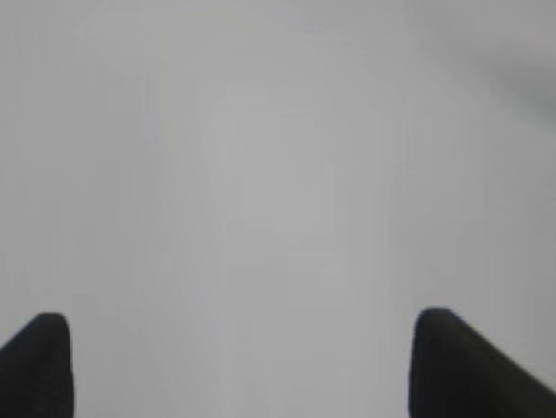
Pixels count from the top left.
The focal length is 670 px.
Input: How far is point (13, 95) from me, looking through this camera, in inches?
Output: 21.1in
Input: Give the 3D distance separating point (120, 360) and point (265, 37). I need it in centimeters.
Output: 31.5cm
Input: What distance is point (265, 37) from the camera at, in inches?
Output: 23.1in
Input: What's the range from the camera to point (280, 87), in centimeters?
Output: 54.7cm
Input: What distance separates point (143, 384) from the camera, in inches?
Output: 15.3in
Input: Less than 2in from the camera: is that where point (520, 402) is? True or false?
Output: False
